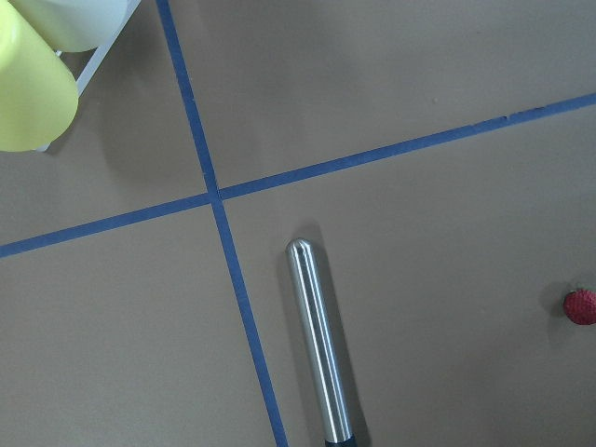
I want to know how far the point at (145, 90) is from the camera. Report lengths in metres.
=> About 0.36 m.
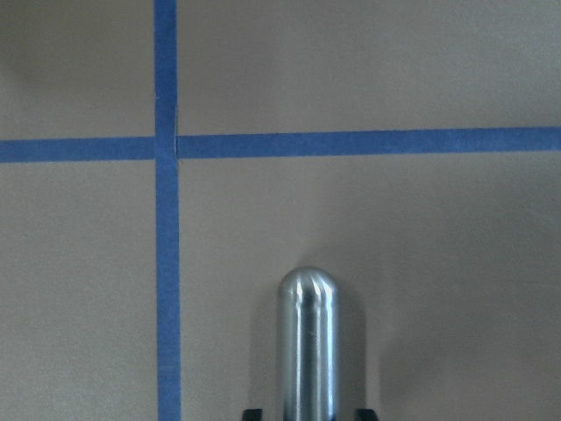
I want to know how far the point at (195, 51) is from the camera. Report lengths in metres.
=> About 0.17 m.
